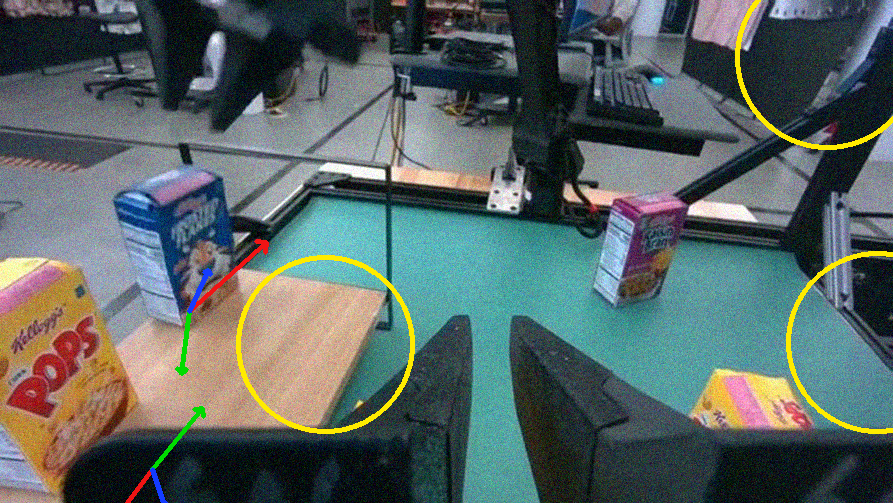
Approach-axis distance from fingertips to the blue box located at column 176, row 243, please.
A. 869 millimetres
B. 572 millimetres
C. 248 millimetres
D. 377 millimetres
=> C
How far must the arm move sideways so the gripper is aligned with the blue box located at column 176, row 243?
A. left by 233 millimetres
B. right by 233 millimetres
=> A
